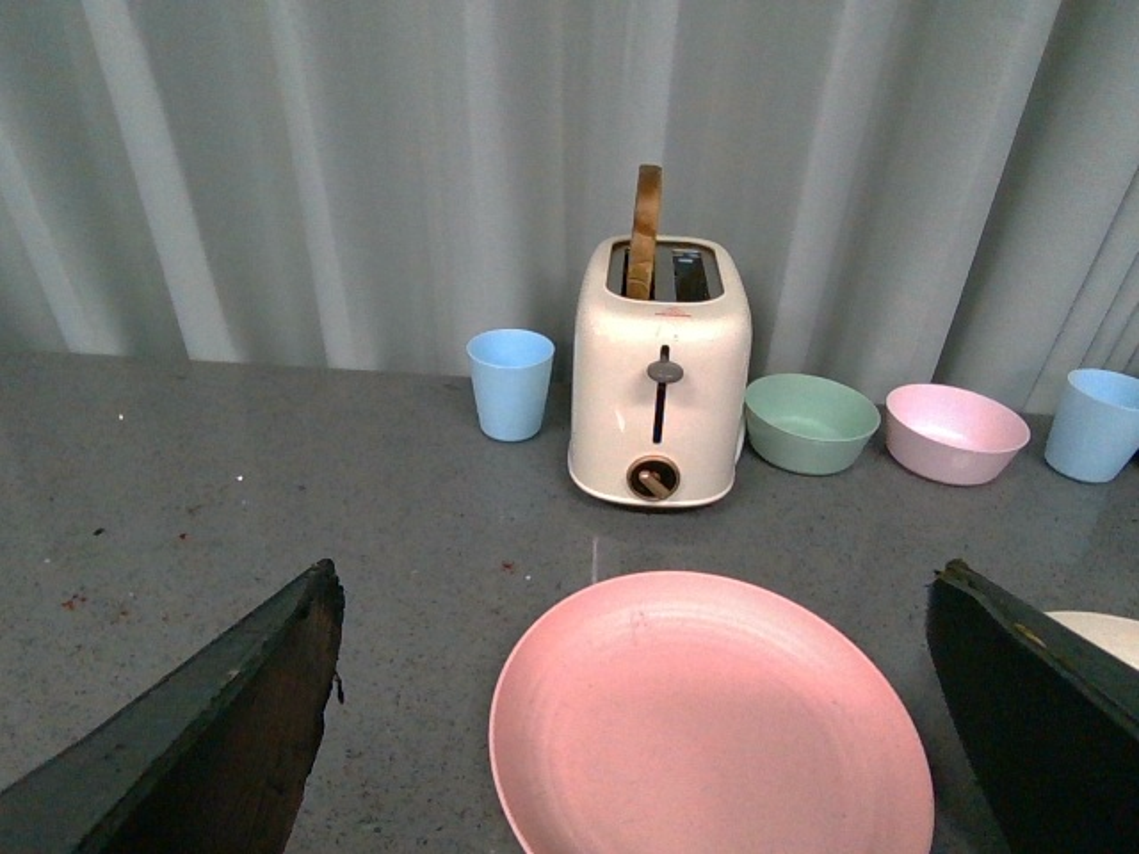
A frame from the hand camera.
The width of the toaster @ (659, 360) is 0.126 m.
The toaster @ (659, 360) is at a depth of 0.491 m.
